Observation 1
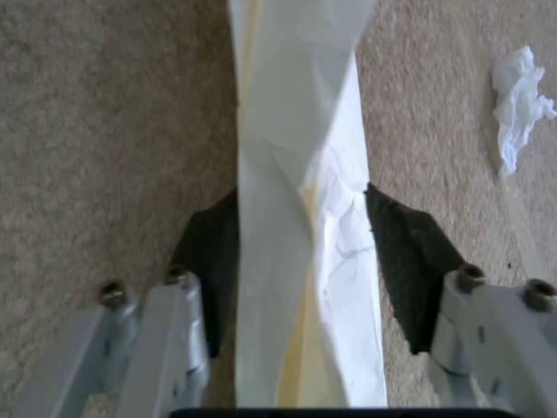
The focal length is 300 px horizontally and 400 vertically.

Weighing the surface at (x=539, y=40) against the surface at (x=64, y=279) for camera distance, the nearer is the surface at (x=64, y=279).
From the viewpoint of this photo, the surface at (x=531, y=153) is 35.1 cm away.
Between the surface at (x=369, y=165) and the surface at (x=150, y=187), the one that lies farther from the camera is the surface at (x=369, y=165).
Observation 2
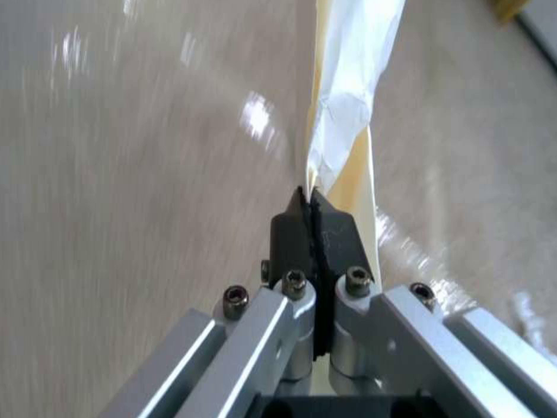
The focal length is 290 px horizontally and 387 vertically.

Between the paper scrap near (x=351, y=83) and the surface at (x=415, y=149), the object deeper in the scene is the surface at (x=415, y=149).
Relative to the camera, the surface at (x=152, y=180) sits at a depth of 29.5 cm.
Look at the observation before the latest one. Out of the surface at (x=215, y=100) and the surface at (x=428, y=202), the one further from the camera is the surface at (x=428, y=202).
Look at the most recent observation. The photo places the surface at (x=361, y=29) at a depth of 13.3 cm.
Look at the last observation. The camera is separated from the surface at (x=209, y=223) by 31.0 cm.
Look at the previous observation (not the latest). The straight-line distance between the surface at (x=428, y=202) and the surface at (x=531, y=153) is 23.4 cm.
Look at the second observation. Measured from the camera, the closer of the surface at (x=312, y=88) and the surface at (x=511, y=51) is the surface at (x=312, y=88).
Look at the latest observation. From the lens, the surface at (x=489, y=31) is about 144.1 cm away.
